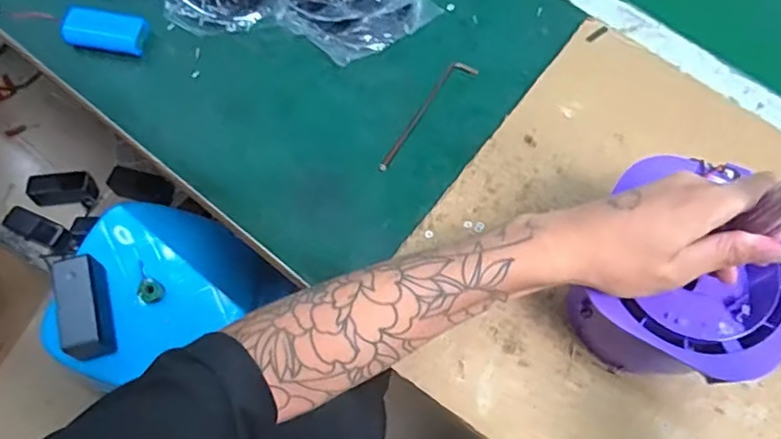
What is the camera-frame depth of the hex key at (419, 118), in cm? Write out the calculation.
Edge pixels: (474, 68), (377, 169)
Real size across the line of sight ≈ 12.8 cm
Size in pixels = √((474 − 377)² + (169 − 68)²) = 140 px
Focal length ≈ 560 px
Distance = focal length × real size / size in pixels = 560 × 12.8 / 140 = 51.2 cm
